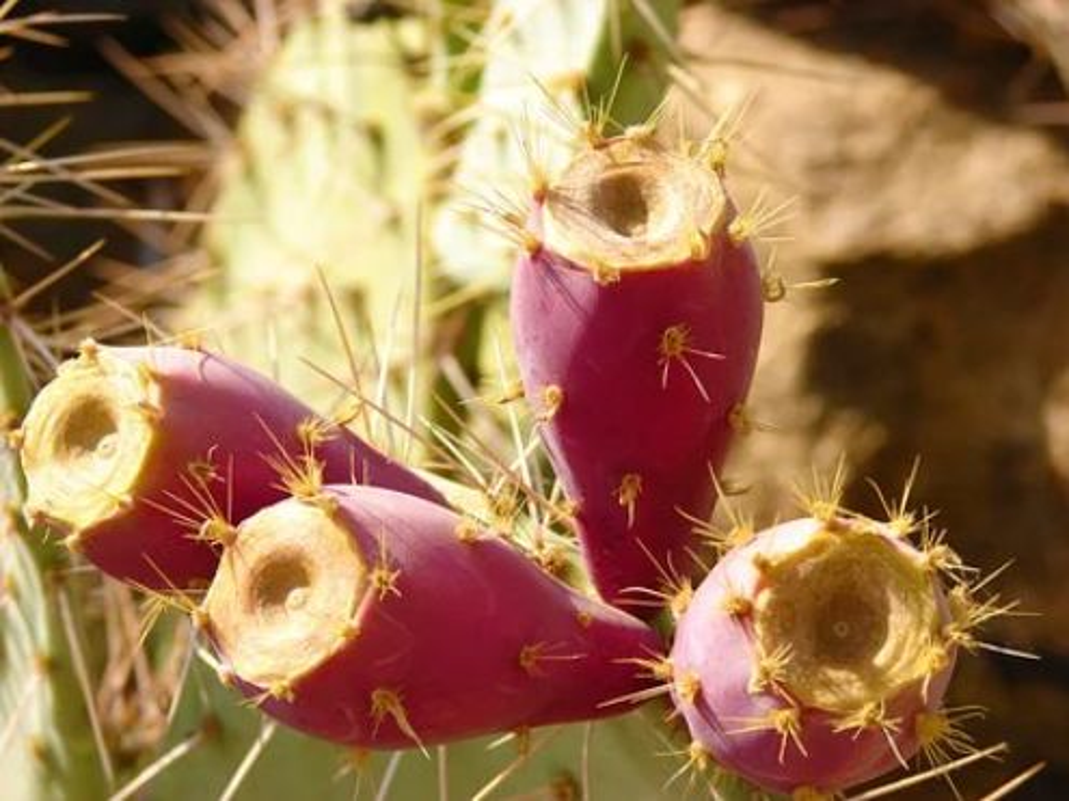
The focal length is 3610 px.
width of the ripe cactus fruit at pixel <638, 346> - 1.2 inches
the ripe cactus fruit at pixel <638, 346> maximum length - 2.4 inches
